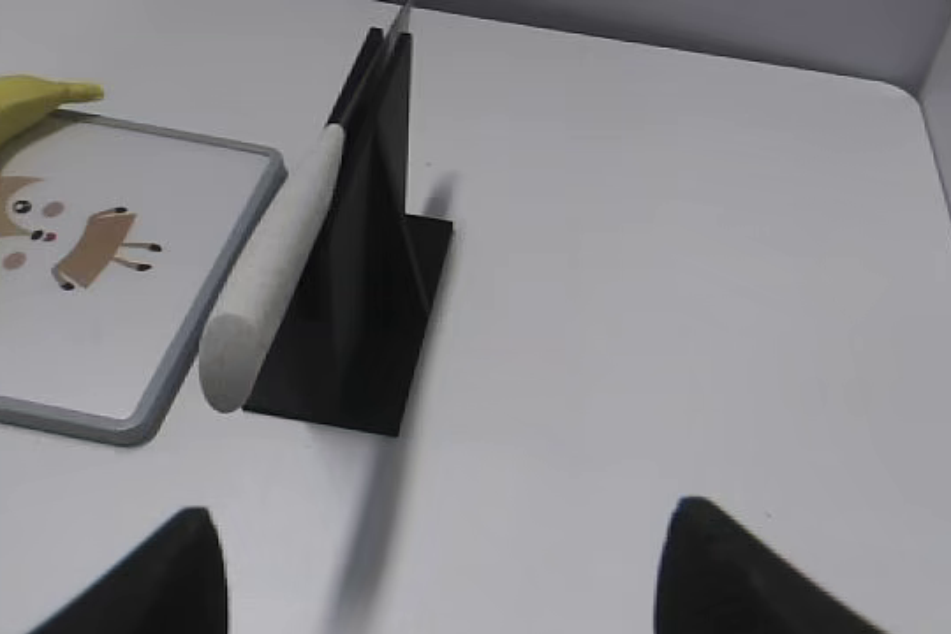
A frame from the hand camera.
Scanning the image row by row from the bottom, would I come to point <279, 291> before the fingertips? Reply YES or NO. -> NO.
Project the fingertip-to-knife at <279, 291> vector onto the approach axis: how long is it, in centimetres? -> 17.1 centimetres.
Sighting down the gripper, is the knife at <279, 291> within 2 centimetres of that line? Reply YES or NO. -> NO.
